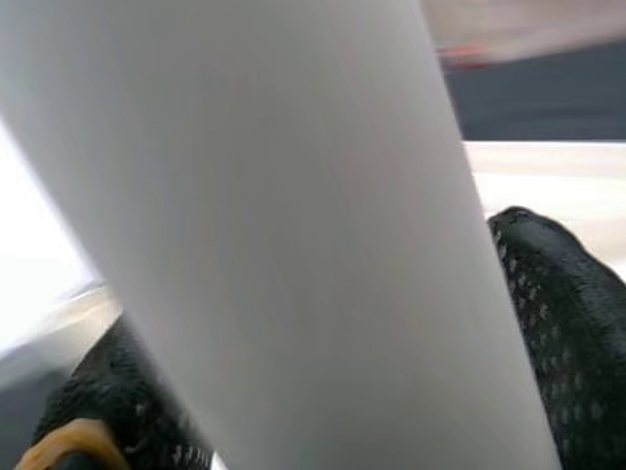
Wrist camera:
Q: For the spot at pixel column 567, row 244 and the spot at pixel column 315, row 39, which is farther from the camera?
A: spot at pixel column 567, row 244
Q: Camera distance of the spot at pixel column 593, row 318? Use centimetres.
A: 6.3
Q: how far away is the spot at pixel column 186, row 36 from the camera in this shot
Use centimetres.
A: 5.0
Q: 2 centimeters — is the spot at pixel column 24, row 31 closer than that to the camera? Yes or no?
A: no
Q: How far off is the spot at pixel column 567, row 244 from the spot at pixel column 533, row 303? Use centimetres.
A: 1.1
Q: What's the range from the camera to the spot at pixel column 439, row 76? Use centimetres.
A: 6.2
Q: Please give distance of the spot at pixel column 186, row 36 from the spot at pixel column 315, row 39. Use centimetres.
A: 1.2
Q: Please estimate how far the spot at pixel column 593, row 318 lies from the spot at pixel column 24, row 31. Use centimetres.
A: 6.9
